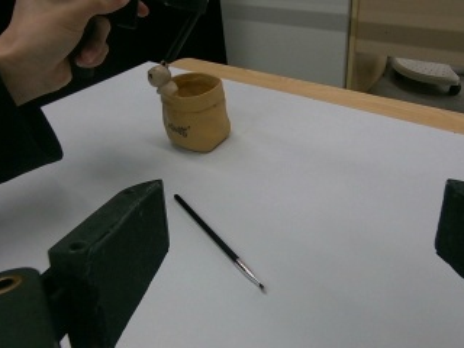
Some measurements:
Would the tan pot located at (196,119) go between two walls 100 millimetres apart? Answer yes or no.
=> yes
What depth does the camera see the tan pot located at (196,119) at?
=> about 366 millimetres
